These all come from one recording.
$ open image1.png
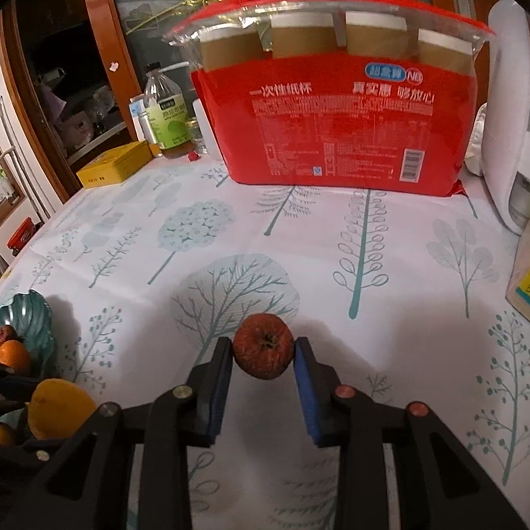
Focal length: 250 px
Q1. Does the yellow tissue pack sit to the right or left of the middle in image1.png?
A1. left

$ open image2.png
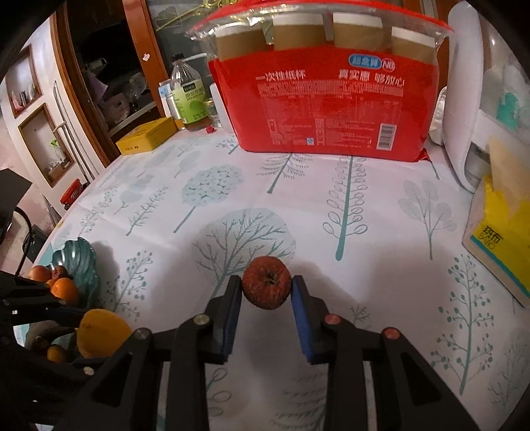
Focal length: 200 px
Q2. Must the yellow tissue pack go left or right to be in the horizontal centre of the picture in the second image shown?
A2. right

